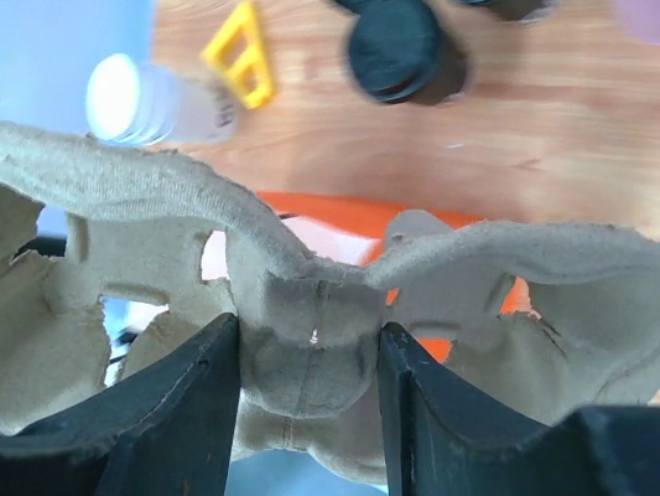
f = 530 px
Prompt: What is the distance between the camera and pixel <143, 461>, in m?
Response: 0.07

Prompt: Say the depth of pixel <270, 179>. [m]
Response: 0.67

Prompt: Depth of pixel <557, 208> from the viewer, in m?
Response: 0.47

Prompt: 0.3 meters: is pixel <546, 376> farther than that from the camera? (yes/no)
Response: no

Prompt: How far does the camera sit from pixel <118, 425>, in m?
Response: 0.07

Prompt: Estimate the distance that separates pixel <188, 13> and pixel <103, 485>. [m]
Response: 0.80

